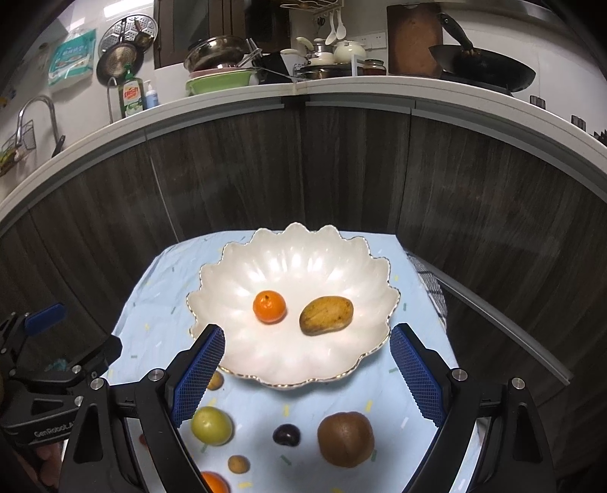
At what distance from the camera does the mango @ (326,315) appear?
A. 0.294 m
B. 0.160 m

A. 0.294 m

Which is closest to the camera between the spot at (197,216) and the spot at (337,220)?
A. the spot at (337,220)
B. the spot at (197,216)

B. the spot at (197,216)

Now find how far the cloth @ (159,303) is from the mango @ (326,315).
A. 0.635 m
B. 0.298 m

B. 0.298 m

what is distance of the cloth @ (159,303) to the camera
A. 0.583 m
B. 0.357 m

B. 0.357 m

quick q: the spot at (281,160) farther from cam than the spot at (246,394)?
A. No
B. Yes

B. Yes

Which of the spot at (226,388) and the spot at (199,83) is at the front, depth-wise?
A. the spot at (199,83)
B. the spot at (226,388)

B. the spot at (226,388)

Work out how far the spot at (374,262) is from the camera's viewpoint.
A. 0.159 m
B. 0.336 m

B. 0.336 m

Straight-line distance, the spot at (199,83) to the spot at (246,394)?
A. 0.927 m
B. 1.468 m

A. 0.927 m

